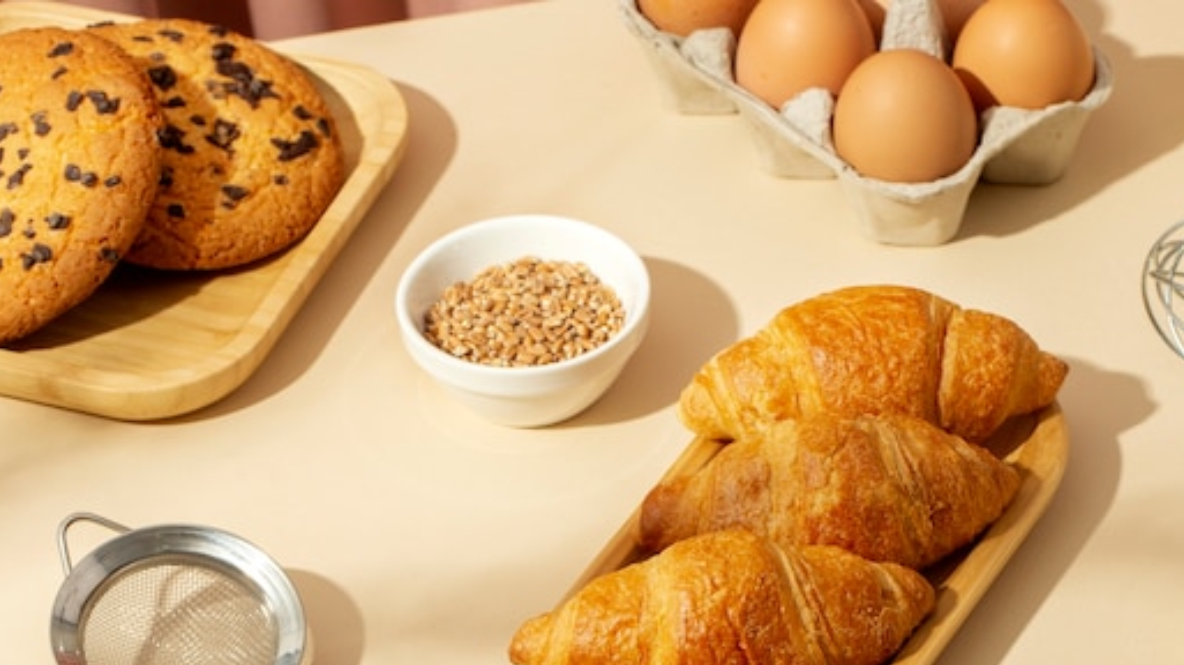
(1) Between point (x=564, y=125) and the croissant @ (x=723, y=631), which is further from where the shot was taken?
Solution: Point (x=564, y=125) is the farther one.
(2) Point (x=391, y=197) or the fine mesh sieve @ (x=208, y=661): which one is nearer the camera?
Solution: The fine mesh sieve @ (x=208, y=661), I think.
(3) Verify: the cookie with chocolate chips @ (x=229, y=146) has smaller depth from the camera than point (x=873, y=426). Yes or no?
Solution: No.
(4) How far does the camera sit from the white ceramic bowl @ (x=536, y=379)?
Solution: 81cm or so.
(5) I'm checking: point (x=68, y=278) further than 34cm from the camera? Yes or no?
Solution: Yes.
